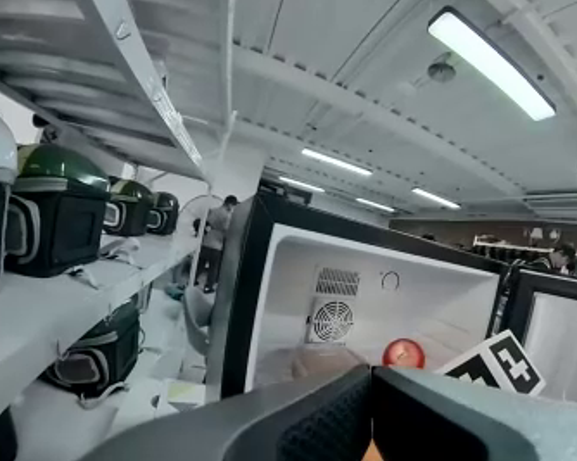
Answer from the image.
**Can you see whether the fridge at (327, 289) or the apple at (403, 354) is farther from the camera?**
The fridge.

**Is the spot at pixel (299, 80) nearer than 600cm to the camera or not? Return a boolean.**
True

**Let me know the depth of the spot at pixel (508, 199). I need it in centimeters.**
326.8cm.

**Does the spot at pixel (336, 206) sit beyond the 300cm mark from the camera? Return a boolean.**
True

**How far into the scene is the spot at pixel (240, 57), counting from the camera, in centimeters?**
250.5cm.

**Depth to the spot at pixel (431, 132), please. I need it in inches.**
113.7in.

